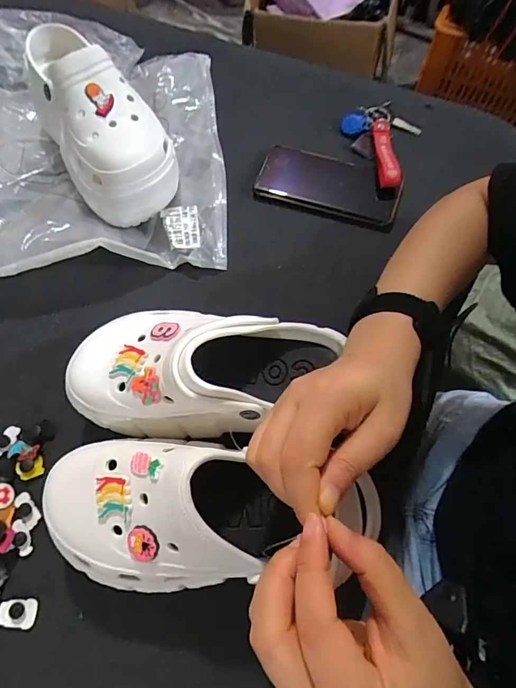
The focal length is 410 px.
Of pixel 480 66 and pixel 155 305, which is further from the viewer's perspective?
pixel 480 66

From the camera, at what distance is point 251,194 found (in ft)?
1.567

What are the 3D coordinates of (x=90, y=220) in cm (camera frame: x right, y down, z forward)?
(-18.4, -13.6, 45.2)

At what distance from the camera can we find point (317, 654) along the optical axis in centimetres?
16.5

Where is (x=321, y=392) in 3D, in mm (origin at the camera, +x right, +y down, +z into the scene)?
(34, 26, 219)

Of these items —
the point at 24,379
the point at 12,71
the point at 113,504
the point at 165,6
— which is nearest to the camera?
the point at 113,504

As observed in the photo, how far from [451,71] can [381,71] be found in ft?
0.758

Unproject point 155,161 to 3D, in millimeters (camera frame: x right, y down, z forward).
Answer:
(-103, -184, 415)

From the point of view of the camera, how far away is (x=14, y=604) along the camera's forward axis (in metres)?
0.326

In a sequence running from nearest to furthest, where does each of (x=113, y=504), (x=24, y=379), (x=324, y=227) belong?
(x=113, y=504), (x=24, y=379), (x=324, y=227)

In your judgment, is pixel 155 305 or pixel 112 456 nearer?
pixel 112 456

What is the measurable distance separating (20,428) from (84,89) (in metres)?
0.334

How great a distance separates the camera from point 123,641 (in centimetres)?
32.4

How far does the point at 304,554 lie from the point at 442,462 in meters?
0.373

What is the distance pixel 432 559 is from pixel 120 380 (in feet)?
1.247

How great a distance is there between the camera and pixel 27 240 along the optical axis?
41.8cm

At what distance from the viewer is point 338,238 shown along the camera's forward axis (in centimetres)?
45.4

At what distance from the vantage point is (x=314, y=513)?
0.196m

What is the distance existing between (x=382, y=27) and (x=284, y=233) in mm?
1141

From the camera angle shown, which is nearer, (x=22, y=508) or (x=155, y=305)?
(x=22, y=508)

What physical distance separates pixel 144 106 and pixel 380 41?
1.179m

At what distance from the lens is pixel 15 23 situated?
1.856 feet

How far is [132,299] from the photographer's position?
44.3 cm
